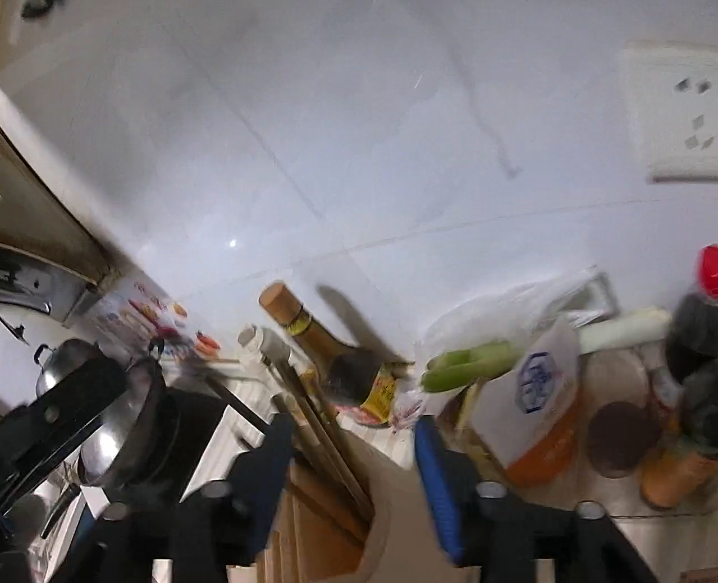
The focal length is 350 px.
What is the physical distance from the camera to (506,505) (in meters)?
0.07

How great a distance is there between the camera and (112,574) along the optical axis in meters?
0.04

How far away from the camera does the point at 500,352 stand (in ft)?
0.88

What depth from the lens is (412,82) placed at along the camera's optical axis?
190mm

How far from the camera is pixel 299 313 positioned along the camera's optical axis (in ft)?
1.14

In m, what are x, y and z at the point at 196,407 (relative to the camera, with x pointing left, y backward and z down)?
(0.381, -0.717, 0.260)

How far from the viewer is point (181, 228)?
1.272 ft

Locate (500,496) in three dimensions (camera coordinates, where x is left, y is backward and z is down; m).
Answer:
(-0.036, -0.071, 0.050)

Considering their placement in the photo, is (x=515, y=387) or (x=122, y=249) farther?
(x=122, y=249)

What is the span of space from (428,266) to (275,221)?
0.495 ft

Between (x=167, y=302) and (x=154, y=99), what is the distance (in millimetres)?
423

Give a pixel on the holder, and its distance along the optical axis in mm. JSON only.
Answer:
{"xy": [399, 521], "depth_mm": 167}

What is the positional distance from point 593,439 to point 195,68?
41.2 centimetres

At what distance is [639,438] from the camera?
16.9cm

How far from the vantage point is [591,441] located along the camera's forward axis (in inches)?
7.57

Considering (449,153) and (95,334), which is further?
(95,334)

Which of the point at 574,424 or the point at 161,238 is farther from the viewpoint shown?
the point at 161,238

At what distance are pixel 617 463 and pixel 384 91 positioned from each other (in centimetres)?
29.5
